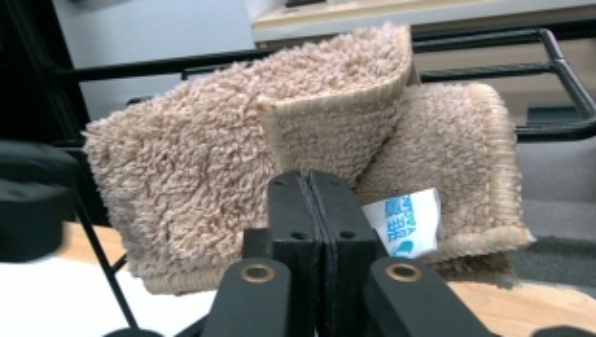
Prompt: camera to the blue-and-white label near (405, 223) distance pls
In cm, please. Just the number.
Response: 13.7

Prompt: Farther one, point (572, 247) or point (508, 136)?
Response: point (572, 247)

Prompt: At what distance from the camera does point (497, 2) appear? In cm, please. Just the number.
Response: 111.1

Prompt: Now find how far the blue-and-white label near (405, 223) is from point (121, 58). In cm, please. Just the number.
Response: 168.0

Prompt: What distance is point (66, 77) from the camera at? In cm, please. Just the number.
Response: 136.8

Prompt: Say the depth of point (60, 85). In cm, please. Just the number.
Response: 140.9

